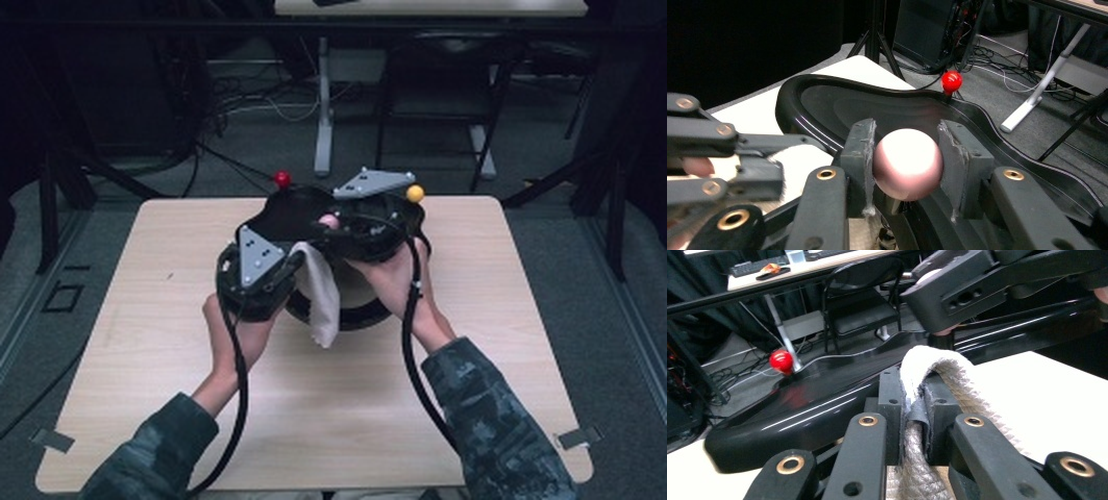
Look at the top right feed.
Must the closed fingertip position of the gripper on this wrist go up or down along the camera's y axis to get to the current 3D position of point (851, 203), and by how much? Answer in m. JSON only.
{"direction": "down", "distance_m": 0.019}

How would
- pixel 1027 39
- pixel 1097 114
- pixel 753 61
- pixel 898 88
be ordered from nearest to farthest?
pixel 898 88 → pixel 1097 114 → pixel 753 61 → pixel 1027 39

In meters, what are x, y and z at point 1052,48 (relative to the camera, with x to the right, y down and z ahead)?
(1.130, -0.520, 1.532)

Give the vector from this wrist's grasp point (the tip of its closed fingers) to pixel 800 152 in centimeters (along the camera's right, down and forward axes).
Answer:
(-5.2, 0.8, 0.2)

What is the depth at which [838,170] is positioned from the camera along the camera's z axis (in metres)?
0.069

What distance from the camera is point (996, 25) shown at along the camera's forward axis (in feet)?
6.231

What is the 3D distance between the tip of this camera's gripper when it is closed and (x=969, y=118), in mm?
263

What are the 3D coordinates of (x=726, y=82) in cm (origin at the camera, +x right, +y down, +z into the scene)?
(-73.5, -19.0, 102.2)

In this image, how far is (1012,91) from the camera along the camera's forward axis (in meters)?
1.665

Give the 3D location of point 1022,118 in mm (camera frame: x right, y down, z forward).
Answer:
(856, -40, 1423)

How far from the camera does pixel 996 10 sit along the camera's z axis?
1830 millimetres

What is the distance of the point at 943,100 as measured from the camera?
1.160 feet

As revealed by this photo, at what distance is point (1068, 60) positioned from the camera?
1.285 metres

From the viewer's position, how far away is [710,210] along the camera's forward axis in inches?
3.58

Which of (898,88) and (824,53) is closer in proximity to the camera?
(898,88)

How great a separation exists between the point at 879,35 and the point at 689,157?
1.497 metres

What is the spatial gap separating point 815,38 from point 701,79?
2.090 feet

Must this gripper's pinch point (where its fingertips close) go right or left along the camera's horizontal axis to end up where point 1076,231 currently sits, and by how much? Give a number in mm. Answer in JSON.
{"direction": "right", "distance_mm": 32}

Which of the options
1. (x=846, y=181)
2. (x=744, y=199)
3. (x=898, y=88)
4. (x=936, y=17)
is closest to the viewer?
(x=846, y=181)

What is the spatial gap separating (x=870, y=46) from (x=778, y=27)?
607 millimetres

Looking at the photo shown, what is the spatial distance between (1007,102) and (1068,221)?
5.648ft

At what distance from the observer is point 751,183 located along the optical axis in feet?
0.322

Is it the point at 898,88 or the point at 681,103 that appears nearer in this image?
the point at 681,103

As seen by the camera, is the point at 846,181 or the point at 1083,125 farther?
the point at 1083,125

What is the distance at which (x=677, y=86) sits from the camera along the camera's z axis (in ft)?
2.875

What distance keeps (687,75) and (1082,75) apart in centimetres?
193.5

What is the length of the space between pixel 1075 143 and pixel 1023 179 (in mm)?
1672
